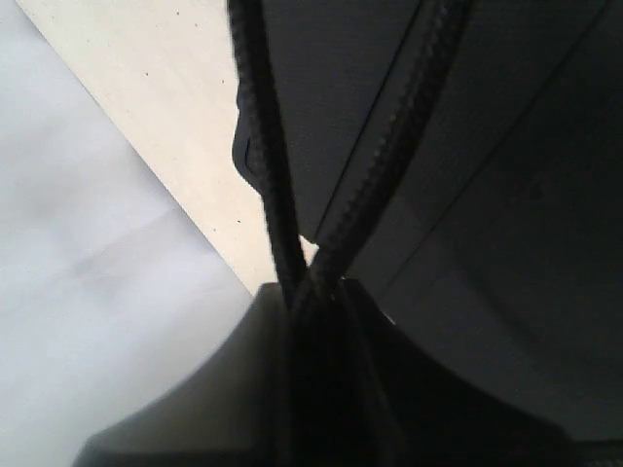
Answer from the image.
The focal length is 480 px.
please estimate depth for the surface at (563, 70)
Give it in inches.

Around 4.3 inches

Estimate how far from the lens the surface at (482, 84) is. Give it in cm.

Around 12.5 centimetres

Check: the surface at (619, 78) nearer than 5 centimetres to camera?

Nope

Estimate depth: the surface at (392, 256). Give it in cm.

Around 18.1 centimetres

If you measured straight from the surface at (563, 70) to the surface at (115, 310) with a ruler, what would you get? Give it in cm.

Around 41.0 centimetres

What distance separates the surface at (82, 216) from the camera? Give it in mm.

Around 453 millimetres

